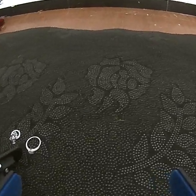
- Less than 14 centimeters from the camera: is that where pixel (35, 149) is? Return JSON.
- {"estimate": false}
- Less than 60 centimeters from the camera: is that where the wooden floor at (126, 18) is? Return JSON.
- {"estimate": false}
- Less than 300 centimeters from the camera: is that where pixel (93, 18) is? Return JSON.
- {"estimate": true}
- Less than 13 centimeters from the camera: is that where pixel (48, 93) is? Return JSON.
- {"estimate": false}
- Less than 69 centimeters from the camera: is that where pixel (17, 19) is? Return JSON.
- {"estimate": false}
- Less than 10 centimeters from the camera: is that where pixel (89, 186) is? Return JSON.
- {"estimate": false}
